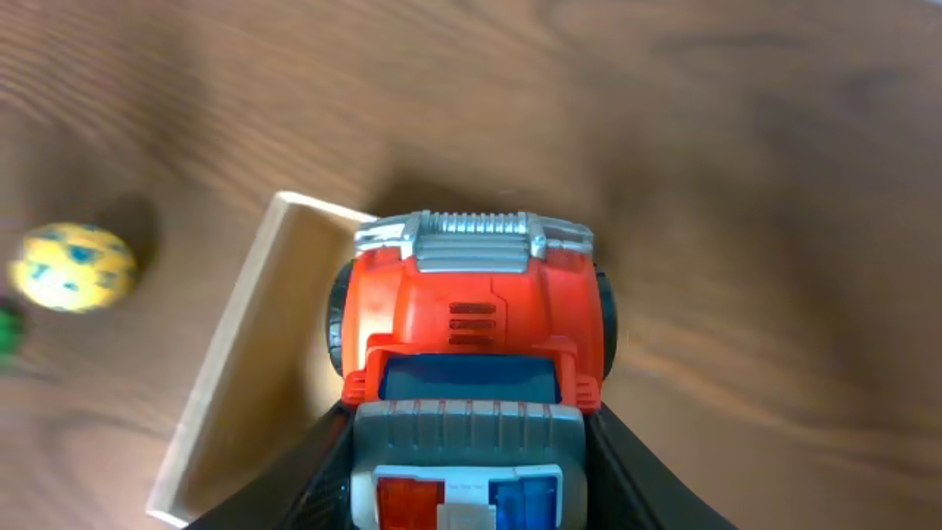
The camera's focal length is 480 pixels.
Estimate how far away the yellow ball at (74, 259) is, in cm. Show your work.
True size ≈ 6.2 cm
Opposite edges: (68, 312), (78, 225)
Size in pixels = √((78 − 68)² + (312 − 225)²) = 88 px
Depth = focal length × true size / size in pixels = 480 × 6.2 / 88 = 33.8 cm
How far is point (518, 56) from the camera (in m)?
0.377
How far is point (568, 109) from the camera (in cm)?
36.5
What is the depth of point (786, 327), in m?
0.325
